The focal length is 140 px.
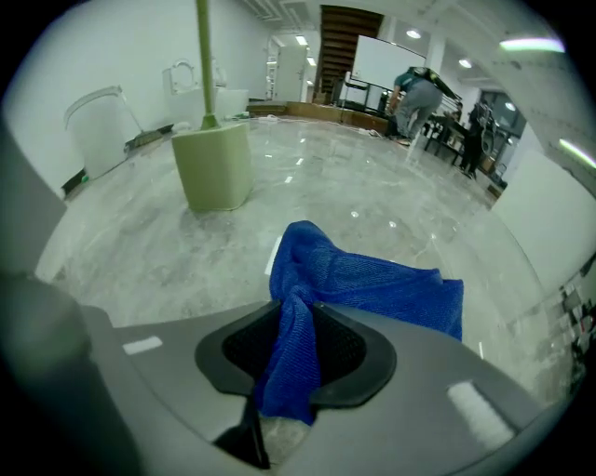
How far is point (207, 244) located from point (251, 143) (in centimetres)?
49.7

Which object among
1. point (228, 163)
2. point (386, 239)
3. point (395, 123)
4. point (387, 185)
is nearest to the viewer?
point (228, 163)

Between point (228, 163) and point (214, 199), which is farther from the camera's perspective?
point (214, 199)

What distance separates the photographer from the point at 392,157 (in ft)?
1.968

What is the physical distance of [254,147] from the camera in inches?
17.50

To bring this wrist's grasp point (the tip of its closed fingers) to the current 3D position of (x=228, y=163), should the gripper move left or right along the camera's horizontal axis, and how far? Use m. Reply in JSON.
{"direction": "left", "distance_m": 0.084}

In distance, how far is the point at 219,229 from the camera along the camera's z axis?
17.0 centimetres

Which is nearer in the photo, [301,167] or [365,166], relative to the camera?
[301,167]

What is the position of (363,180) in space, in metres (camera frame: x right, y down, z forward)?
(0.159, -0.125, 0.317)

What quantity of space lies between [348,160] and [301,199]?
0.312 m

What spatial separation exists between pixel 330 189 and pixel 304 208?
0.088 metres

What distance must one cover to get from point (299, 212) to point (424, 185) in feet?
1.647

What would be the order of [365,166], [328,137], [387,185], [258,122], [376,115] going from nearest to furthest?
[387,185]
[365,166]
[328,137]
[258,122]
[376,115]

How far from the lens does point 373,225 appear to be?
203 millimetres

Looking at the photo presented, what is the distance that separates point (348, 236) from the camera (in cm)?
18.1

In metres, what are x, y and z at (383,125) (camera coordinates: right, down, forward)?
(1.650, -2.074, 2.118)

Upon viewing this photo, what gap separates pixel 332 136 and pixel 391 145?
27.29 inches

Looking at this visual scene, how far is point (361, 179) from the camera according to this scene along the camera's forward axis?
319 millimetres

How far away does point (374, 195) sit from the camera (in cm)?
27.1

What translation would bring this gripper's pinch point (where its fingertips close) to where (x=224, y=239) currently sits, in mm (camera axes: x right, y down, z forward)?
(-84, -43, 53)

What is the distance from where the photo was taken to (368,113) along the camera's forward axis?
6.833ft

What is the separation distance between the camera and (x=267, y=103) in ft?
7.447

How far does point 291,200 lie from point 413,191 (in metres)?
0.357

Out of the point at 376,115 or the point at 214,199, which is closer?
the point at 214,199

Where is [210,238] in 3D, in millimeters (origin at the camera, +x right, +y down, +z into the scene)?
(-110, 9, 158)

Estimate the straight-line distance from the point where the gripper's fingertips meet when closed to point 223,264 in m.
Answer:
0.081
